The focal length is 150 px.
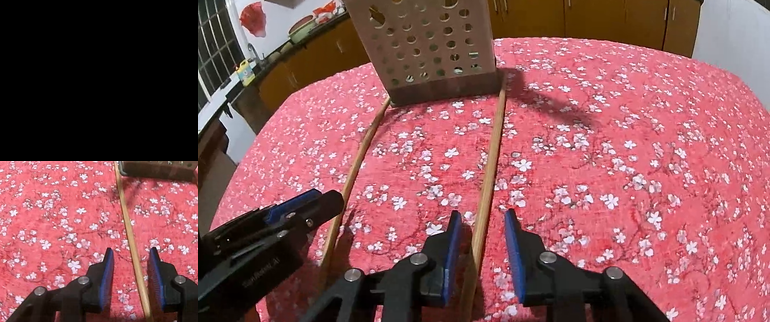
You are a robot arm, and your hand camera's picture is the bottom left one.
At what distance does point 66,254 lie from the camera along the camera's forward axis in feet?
0.46

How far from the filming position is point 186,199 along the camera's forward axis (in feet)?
0.58

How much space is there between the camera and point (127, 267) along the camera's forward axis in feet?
0.44

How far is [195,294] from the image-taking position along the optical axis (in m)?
0.06

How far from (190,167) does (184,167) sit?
12mm

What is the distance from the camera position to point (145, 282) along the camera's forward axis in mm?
124

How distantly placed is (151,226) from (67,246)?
0.302 ft

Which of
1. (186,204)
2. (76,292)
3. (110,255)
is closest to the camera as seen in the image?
(76,292)

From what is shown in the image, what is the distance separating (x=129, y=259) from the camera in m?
0.14

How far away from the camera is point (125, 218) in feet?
0.52

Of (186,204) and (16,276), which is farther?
(186,204)

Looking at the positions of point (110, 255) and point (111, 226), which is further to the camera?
point (111, 226)

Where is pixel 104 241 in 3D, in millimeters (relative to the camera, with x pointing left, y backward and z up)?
(-5, -146, 0)

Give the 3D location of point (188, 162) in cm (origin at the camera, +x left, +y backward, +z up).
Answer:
(-13.2, -17.0, 11.8)

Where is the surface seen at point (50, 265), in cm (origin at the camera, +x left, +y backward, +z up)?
(4.7, -13.4, -2.4)

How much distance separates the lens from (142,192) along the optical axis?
0.18m

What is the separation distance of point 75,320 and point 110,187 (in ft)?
0.55

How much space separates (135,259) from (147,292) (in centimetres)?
3.3

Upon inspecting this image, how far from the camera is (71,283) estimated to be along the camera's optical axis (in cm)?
8.3

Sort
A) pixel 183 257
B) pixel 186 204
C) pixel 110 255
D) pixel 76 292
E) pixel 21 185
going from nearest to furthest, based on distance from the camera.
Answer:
pixel 76 292
pixel 110 255
pixel 183 257
pixel 186 204
pixel 21 185

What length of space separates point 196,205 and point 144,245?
0.355 feet

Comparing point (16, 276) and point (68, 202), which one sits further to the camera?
point (68, 202)
